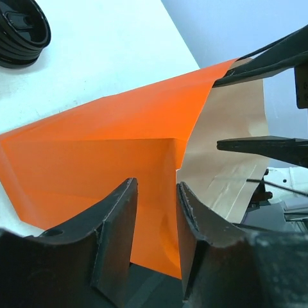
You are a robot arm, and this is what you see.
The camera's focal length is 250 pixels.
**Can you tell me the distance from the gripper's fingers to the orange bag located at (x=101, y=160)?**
approx. 5.7 cm

